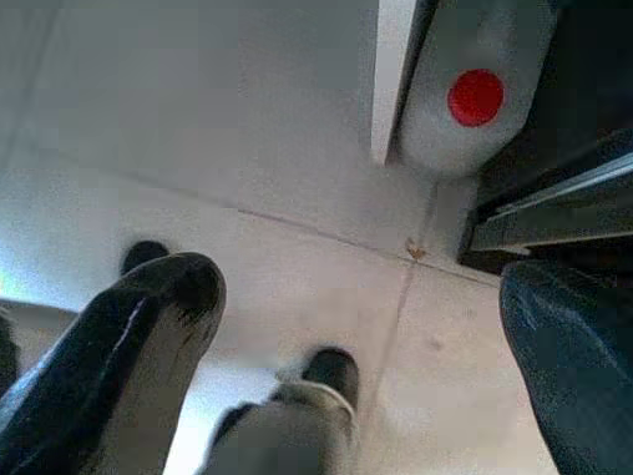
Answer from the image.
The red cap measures 4.8 cm across.
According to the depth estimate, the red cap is 47.4 cm from the camera.
